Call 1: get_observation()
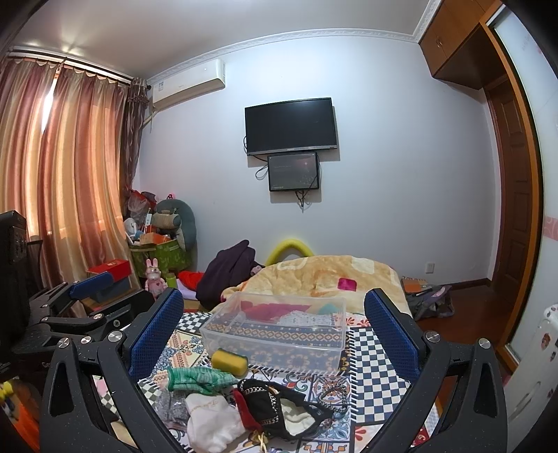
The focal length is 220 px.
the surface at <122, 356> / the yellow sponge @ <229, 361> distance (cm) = 31.9
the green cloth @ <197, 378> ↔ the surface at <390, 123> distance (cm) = 192.3
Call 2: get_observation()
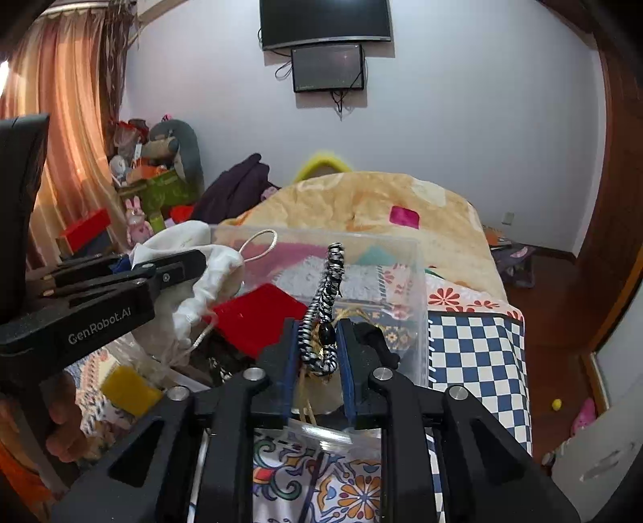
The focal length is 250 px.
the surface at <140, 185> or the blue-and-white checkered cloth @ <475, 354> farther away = surface at <140, 185>
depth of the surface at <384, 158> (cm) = 132.5
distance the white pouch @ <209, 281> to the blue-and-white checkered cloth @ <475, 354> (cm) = 21.9
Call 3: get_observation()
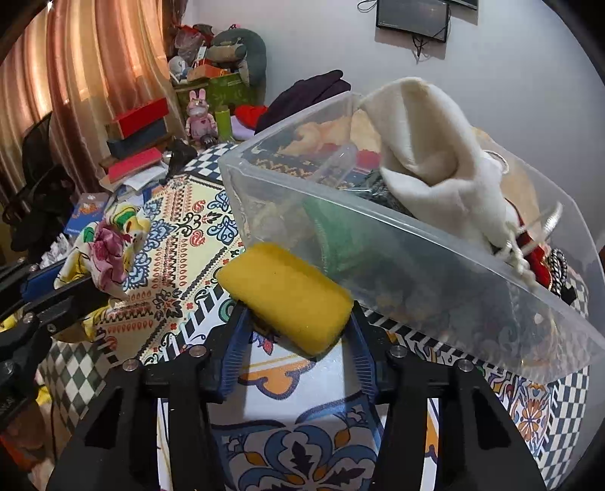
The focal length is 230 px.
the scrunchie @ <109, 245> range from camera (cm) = 7.4
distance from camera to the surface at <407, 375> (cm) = 6.3
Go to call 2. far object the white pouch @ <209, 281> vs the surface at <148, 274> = white pouch @ <209, 281>
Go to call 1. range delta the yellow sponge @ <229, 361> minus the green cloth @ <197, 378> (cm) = 7.3
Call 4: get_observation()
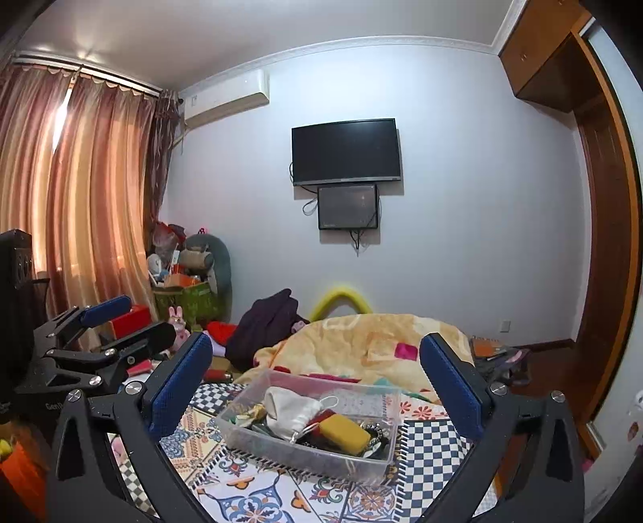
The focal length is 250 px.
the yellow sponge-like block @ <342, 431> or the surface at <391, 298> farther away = surface at <391, 298>
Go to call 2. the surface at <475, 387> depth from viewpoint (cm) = 15.0
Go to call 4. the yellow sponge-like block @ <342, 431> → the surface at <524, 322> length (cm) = 193.5
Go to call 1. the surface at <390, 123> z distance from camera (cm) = 141.5
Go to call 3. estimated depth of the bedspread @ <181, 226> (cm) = 18.3
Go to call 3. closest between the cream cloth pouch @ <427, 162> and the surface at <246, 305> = cream cloth pouch @ <427, 162>
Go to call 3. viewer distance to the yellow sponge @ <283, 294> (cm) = 10.7
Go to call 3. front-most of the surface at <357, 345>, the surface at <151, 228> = surface at <357, 345>
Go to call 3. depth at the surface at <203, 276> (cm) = 15.0
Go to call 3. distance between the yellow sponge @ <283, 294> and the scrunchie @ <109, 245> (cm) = 8.2
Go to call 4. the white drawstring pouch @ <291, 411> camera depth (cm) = 30.8
